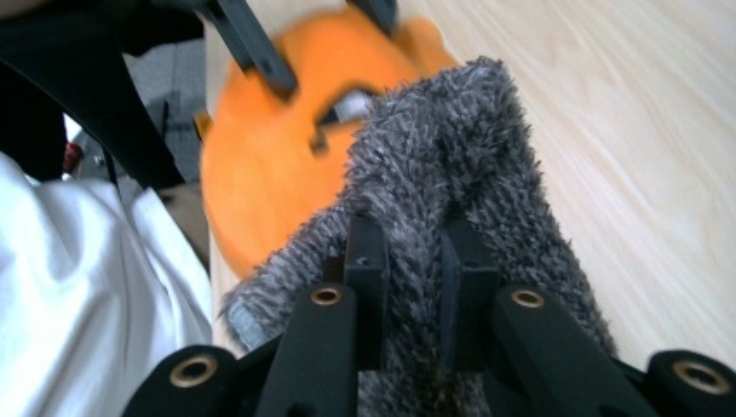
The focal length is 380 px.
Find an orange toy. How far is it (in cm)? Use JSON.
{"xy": [271, 176], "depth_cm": 11.5}
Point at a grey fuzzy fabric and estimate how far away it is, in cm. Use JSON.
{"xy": [443, 153], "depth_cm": 8.9}
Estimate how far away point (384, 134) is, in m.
0.087
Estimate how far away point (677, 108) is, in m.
0.207
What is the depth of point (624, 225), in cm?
18.0
